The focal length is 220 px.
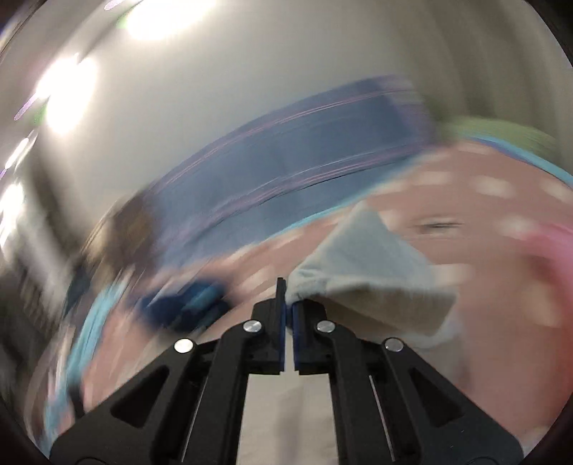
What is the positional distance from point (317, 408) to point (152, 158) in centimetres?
139.6

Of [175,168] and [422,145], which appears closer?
[422,145]

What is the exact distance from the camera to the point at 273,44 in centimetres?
91.0

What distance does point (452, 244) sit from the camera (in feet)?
0.949

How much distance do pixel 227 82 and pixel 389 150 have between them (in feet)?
2.960

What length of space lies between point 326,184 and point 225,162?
1.560 feet

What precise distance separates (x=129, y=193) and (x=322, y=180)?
1.162 meters

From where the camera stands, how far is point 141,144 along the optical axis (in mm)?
1077

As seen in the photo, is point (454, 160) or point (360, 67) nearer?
point (454, 160)

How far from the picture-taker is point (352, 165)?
86.1 centimetres

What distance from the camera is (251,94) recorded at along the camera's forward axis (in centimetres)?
100.8

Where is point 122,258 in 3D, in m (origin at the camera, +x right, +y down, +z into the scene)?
(-1.000, 0.188, 1.064)

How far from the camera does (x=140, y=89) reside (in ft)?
3.106

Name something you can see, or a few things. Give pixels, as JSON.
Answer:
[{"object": "grey T-shirt", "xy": [365, 264]}]

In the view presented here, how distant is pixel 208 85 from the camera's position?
3.225ft

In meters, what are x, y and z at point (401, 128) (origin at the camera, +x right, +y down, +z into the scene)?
(0.523, -0.452, 0.830)

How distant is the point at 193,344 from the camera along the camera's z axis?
67 millimetres

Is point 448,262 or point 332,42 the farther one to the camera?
point 332,42
